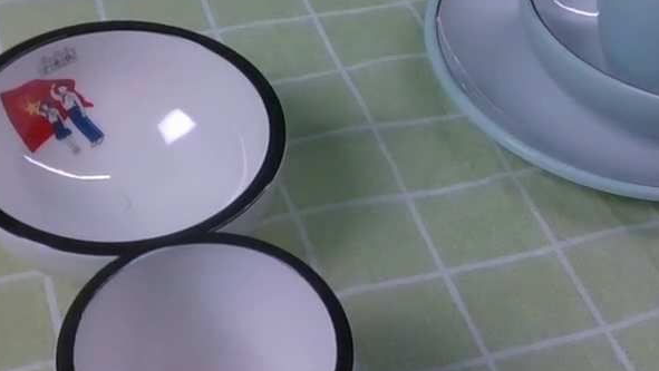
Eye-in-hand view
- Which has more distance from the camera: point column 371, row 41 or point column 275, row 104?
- Point column 371, row 41
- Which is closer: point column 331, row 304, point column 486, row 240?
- Point column 331, row 304
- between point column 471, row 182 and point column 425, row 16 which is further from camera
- Point column 425, row 16
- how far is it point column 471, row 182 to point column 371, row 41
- 3.6 in
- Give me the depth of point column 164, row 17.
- 18.1 in
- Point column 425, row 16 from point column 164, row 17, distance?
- 4.8 in
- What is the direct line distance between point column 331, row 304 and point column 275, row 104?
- 4.2 in
